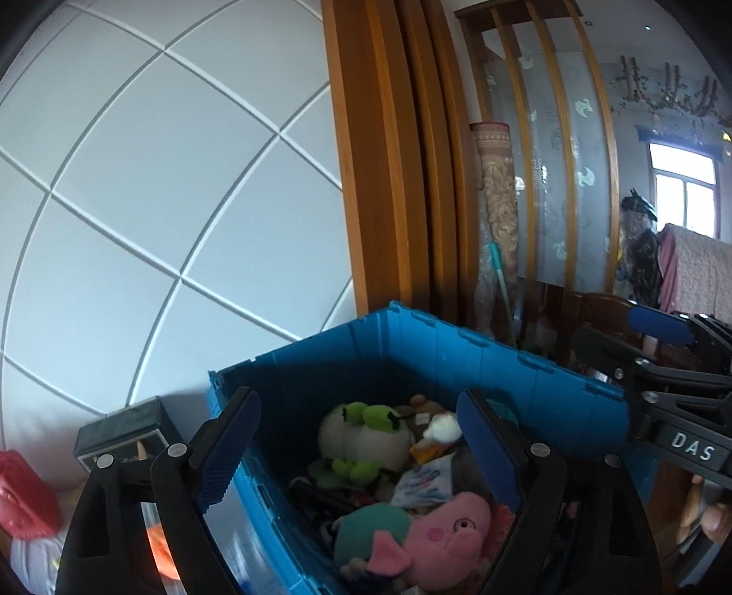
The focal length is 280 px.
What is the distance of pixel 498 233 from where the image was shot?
3.496 feet

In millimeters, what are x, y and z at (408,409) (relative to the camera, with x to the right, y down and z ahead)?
(78, 204, 489)

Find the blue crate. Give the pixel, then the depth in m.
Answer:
[504,361], 0.398 m

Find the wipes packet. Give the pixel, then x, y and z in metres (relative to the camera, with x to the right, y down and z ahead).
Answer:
(425, 482), at (0.079, 0.237, 0.307)

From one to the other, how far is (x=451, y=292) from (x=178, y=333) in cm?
82.0

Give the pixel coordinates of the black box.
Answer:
(120, 431)

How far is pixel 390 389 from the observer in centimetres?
64.6

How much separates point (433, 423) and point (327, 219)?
1.940 feet

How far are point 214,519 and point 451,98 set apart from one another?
52.19 inches

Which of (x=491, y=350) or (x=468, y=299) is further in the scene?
(x=468, y=299)

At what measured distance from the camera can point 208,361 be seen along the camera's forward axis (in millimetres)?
626

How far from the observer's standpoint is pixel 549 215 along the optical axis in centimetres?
113.4

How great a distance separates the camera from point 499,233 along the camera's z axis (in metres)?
1.06

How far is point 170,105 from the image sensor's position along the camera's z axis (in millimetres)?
425

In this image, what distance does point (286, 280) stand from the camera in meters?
0.72

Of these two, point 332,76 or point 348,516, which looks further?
point 332,76

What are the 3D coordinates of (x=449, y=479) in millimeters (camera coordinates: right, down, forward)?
(107, 227, 296)

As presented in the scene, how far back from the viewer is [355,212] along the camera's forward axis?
26.94 inches

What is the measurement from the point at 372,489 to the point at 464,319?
2.477ft

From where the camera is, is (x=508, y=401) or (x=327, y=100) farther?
(x=327, y=100)
